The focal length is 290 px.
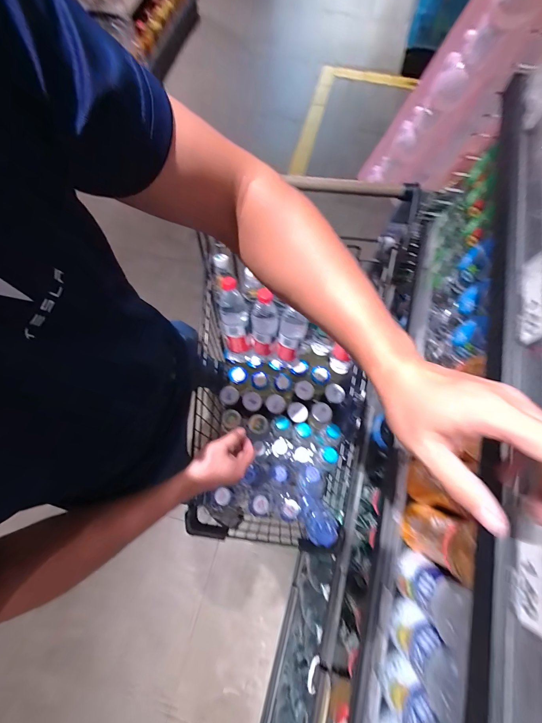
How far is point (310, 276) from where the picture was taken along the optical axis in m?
0.272

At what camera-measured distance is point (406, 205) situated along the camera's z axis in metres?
0.610

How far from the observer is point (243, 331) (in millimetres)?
715

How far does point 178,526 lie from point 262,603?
41.7cm

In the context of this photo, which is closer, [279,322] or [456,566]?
[456,566]

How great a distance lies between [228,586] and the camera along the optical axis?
3.569ft

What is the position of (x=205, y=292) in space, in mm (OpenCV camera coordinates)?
(-146, -155, 660)

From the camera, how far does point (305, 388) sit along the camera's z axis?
2.518 ft

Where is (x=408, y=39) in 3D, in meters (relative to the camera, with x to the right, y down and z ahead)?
(0.819, -1.917, 1.753)

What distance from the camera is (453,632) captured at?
313 mm

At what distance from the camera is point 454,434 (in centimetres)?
19.4

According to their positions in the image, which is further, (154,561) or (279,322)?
(154,561)

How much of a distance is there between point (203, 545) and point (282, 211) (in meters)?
1.251

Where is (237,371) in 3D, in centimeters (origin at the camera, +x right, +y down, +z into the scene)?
(-9.0, 2.6, 79.0)

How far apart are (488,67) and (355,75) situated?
1.966 m

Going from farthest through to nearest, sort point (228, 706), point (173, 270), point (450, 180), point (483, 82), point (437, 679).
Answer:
point (173, 270)
point (228, 706)
point (450, 180)
point (483, 82)
point (437, 679)

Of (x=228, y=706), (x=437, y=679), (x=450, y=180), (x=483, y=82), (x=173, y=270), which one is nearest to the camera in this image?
(x=437, y=679)

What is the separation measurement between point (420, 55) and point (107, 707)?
3.291 metres

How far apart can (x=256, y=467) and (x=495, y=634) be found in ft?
1.619

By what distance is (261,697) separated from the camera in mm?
980

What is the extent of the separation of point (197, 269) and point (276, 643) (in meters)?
1.618

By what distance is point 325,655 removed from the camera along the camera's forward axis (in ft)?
2.070

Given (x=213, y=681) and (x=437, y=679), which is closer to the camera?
(x=437, y=679)
